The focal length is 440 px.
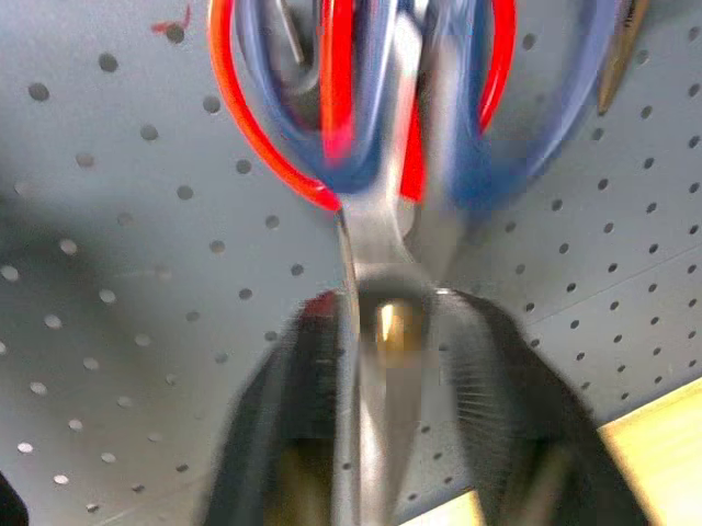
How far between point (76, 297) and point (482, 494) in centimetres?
16.2

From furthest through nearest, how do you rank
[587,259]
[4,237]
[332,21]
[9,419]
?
[587,259] → [9,419] → [4,237] → [332,21]

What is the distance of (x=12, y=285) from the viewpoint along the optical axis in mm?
159

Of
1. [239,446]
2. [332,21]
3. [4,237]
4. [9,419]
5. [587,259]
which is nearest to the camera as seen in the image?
[239,446]

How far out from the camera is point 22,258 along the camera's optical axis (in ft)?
0.512

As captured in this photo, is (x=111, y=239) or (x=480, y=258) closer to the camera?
(x=111, y=239)

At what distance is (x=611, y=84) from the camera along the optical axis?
0.180 meters

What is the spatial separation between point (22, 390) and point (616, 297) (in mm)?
291

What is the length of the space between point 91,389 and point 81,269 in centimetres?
5.8

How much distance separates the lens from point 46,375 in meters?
0.178

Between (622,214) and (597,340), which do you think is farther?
(597,340)

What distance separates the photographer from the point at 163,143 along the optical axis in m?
0.151

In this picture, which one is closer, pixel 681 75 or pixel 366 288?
pixel 366 288

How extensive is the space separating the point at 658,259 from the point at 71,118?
10.85 inches

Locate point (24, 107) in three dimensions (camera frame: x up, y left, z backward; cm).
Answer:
(5.2, 10.6, -13.7)

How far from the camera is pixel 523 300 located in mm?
221

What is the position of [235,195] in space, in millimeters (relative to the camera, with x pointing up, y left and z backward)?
(27, 44, -163)

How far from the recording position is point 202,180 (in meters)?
0.159

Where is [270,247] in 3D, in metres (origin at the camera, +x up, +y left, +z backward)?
(0.008, 0.033, -0.175)

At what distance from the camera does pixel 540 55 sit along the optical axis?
0.546ft

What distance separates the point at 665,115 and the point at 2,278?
0.284 meters

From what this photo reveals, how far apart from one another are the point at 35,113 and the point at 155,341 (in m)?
0.095

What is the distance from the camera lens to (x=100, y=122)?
144 mm
